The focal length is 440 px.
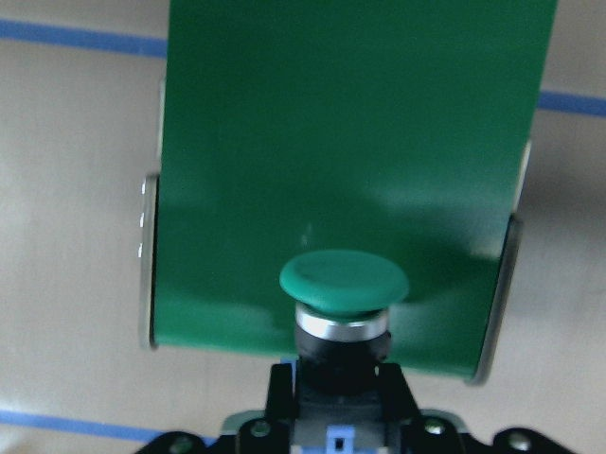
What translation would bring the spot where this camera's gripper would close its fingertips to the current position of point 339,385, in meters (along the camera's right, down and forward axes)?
(-0.001, -0.008, -0.020)

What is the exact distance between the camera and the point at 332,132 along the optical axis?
17.9cm

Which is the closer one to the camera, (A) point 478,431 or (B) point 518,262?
(B) point 518,262

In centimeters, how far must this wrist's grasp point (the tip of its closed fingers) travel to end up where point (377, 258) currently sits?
4.9

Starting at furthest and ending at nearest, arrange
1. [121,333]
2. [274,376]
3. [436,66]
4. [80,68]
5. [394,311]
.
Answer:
[121,333] → [80,68] → [394,311] → [436,66] → [274,376]

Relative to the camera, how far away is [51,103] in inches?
9.83

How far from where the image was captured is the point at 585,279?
0.870ft

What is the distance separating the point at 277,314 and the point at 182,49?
0.117 meters

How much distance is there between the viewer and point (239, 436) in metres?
0.110

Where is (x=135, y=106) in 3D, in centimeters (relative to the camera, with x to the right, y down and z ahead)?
(-9.7, -6.8, 24.9)

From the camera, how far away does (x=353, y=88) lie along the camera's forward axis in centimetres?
17.5

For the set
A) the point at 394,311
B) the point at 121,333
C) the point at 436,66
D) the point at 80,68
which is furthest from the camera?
the point at 121,333

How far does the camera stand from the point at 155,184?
0.185 metres

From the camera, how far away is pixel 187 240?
18.8 centimetres

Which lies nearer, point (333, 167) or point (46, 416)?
point (333, 167)

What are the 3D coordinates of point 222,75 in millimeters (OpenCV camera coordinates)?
(-34, -60, 175)

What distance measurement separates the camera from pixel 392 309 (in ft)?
0.634

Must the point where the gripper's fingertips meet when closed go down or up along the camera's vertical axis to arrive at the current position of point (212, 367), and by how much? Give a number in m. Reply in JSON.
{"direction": "down", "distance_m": 0.032}

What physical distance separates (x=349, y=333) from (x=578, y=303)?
0.657ft

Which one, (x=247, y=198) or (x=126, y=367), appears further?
(x=126, y=367)

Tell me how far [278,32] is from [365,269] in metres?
0.098

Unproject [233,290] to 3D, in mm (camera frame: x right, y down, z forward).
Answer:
(-32, 28, 193)

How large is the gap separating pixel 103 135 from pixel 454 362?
224 mm

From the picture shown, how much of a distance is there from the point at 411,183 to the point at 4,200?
0.238 metres

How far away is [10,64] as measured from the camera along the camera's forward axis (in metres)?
0.246

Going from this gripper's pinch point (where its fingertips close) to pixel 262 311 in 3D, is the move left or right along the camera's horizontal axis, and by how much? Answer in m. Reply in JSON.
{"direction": "left", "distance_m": 0.031}

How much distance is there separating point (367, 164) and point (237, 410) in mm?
194
